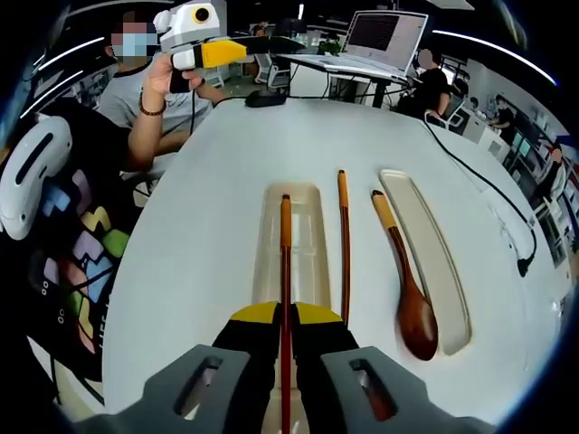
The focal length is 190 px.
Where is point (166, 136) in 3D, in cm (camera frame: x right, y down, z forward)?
(-40.0, -26.3, 50.5)

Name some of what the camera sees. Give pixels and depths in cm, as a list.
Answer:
- lid (435, 253): 15.8 cm
- counter (227, 163): 24.3 cm

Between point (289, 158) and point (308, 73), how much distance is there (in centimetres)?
182.1

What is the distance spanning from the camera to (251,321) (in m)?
0.084

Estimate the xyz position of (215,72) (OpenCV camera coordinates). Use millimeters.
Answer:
(-965, -1939, 1912)

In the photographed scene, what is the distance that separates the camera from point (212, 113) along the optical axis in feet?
1.235

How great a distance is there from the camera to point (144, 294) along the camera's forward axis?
0.125 m

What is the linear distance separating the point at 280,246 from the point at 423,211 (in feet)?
0.604

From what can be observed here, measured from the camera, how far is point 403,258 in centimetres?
14.9

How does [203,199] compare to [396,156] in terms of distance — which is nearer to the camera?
[203,199]

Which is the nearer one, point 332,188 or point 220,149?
point 332,188

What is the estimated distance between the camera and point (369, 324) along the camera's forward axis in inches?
4.74

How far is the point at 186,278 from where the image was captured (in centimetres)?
14.0

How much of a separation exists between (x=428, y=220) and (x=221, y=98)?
86.1cm

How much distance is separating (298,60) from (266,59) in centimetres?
204.4

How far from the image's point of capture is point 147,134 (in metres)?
0.274

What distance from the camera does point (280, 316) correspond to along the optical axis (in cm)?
9.6
